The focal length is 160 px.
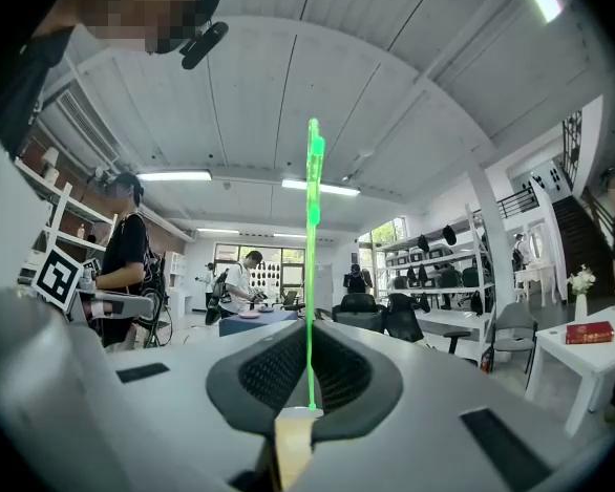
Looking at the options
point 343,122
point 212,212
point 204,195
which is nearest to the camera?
point 343,122

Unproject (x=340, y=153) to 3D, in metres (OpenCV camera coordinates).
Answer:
(0.458, -1.294, 1.999)

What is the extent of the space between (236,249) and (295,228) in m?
2.32

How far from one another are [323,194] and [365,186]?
0.85 meters

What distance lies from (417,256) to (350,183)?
1.76 metres

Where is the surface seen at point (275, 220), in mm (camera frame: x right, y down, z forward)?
(-884, -692, 4293)

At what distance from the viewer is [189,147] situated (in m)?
1.74

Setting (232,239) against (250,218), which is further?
(232,239)

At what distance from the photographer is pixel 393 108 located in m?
1.24

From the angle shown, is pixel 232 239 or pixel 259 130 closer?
pixel 259 130

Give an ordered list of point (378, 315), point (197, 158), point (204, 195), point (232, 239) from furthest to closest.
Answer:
point (232, 239) > point (204, 195) > point (197, 158) > point (378, 315)

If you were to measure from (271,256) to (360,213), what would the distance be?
3.49 metres

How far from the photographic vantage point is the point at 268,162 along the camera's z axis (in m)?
2.20

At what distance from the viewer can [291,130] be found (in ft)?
5.42

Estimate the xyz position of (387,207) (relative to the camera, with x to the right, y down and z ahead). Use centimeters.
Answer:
(189.4, -91.3, 343.3)

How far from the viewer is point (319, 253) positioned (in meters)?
5.80

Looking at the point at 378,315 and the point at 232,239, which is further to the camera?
the point at 232,239

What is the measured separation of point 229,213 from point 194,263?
2.54m

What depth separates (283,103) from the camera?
1.30m

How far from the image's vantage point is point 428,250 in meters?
2.01

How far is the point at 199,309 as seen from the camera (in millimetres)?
4692

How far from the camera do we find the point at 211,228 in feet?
14.48

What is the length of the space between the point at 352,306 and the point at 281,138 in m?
2.11
